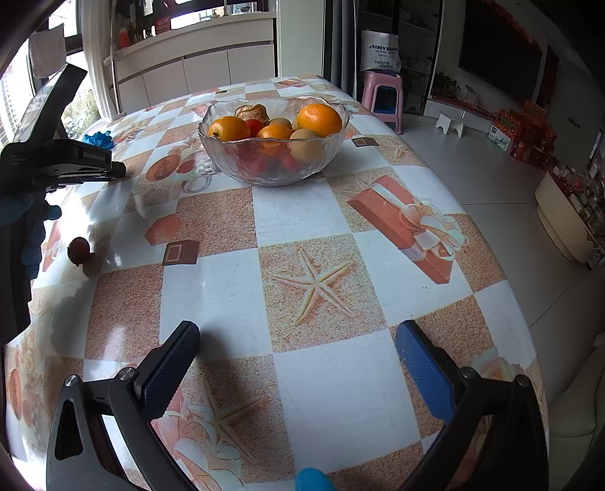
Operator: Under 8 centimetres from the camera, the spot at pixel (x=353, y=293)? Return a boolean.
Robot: False
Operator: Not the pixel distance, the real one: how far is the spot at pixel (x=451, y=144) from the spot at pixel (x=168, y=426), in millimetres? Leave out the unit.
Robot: 2241
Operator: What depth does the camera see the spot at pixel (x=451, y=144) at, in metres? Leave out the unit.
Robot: 1.485
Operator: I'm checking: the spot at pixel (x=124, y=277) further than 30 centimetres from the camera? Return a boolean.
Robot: False
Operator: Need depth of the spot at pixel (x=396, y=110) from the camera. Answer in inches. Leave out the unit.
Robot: 51.6
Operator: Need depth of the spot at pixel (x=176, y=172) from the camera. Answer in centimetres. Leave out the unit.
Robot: 20.0
